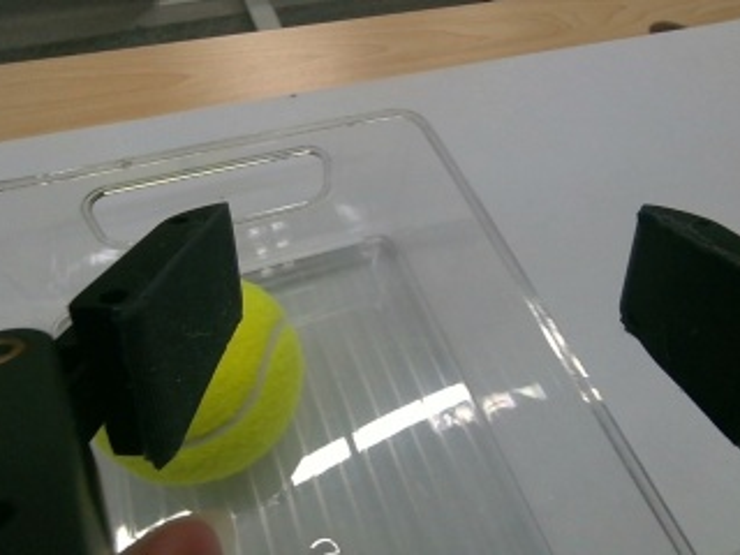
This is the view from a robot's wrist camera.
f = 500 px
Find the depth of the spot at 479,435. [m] Close to 0.196 m.
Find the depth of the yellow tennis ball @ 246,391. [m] Close to 0.148 m.
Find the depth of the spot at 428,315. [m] Close to 0.224 m.
